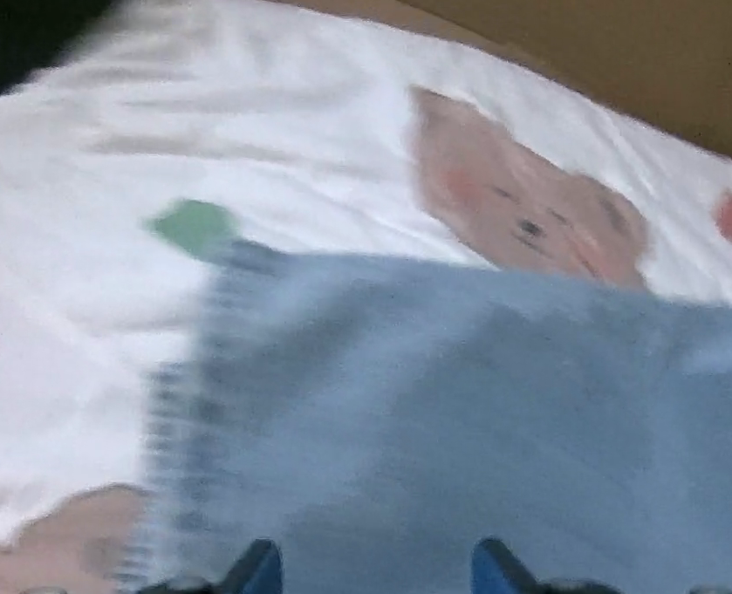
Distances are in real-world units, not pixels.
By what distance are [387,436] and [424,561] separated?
56mm

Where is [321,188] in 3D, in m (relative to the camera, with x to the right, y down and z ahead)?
(-0.026, -0.064, 0.381)

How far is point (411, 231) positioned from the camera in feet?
1.25

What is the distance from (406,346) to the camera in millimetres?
298

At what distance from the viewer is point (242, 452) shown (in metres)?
0.25

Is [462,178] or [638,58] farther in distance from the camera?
[638,58]

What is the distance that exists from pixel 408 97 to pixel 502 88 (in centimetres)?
10.7

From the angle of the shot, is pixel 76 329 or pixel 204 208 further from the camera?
pixel 204 208

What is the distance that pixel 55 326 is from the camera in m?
0.28

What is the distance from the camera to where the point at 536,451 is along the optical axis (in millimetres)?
285

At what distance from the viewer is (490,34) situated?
2.013 feet

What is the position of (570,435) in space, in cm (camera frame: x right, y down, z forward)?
(9.7, 6.4, 29.3)

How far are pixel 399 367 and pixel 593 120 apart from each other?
36.3 cm

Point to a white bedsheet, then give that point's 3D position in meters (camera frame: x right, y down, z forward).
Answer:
(31, 329), at (-0.153, 0.010, 0.271)

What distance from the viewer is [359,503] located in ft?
0.83

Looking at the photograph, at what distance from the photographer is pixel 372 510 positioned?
0.25m

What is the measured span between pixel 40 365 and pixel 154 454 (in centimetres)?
7.3

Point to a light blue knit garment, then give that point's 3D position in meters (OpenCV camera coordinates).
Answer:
(556,416), at (0.090, 0.055, 0.297)

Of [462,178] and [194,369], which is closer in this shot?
[194,369]
